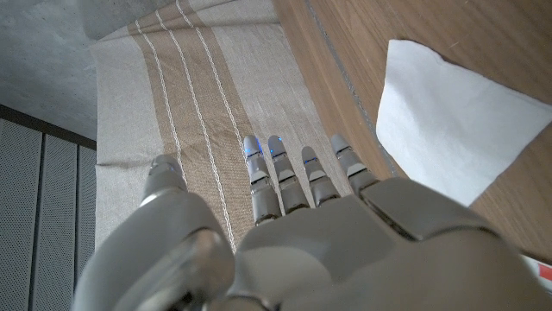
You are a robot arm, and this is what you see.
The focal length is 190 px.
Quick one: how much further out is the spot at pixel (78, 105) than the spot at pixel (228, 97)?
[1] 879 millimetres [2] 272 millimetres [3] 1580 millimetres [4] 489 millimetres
4
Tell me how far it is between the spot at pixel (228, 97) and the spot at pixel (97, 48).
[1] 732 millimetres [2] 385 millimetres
1
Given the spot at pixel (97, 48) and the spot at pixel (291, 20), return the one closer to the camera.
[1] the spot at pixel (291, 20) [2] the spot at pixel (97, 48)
1
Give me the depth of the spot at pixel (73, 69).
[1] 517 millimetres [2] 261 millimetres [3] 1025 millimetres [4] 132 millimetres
3
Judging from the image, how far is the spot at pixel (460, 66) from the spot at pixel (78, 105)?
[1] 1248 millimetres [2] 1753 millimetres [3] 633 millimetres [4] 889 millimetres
2
